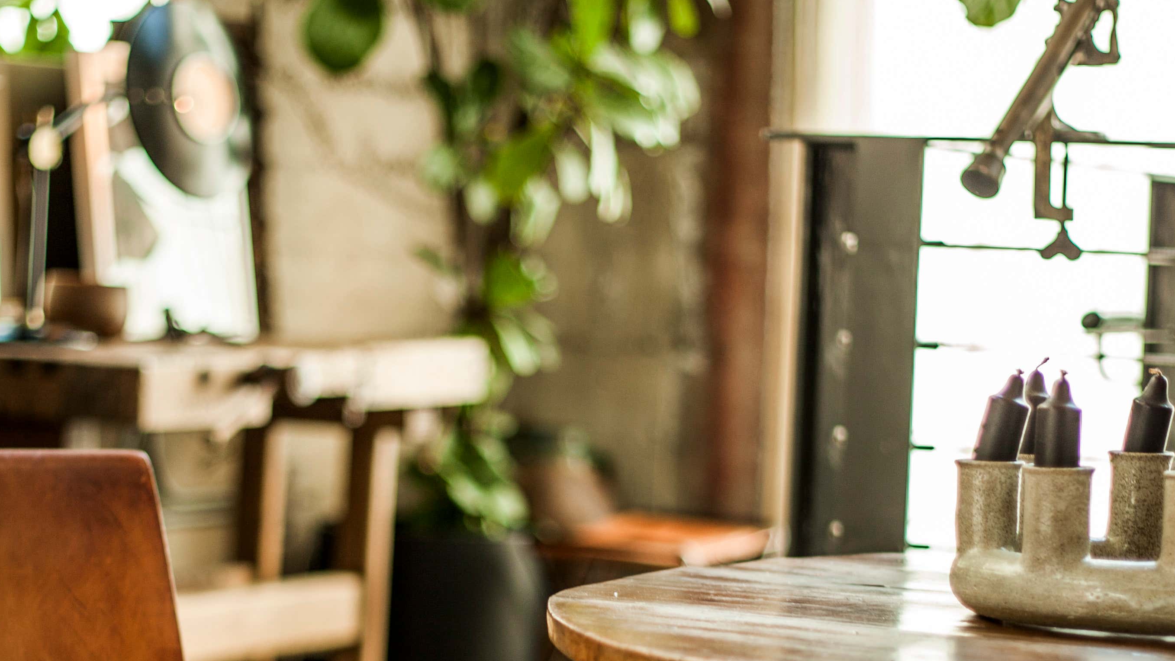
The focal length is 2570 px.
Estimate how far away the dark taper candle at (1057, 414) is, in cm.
156.2
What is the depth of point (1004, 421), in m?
1.63
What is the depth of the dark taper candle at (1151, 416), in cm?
160.3
